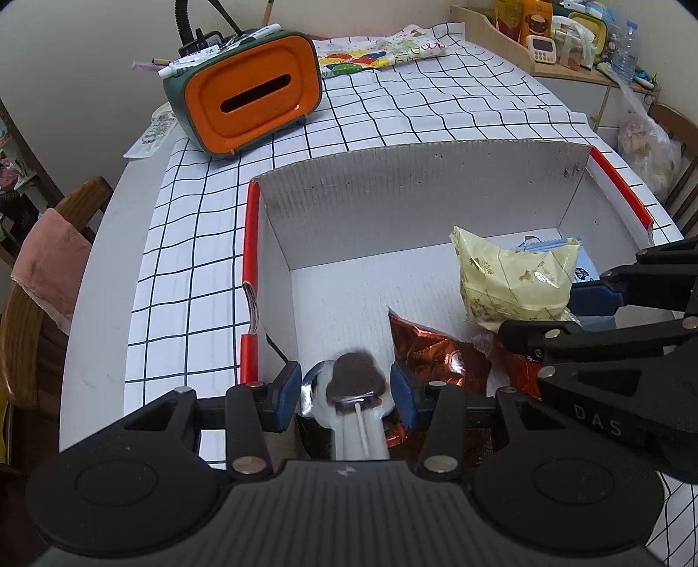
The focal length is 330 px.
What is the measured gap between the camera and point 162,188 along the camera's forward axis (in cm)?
39.0

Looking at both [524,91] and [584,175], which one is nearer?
[584,175]

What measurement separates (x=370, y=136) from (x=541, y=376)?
385 millimetres

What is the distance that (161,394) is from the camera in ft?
0.799

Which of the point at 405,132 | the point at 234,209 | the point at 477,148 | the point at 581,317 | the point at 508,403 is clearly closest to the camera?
the point at 508,403

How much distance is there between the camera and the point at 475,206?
0.254 metres

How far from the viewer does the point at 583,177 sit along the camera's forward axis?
0.220 meters

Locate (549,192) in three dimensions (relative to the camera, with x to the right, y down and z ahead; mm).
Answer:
(184, -88, 244)

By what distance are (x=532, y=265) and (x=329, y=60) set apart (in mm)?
607

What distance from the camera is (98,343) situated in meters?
0.278

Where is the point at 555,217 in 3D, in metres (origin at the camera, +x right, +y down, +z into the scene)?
(0.208, -0.072, 0.271)

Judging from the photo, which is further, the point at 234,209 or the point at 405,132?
the point at 405,132

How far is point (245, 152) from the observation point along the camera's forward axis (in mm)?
412

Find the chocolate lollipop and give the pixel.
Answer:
[354, 378]

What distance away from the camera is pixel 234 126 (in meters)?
0.368

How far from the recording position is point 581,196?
23.2cm

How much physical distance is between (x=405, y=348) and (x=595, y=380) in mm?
126

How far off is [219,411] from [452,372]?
12.7 centimetres
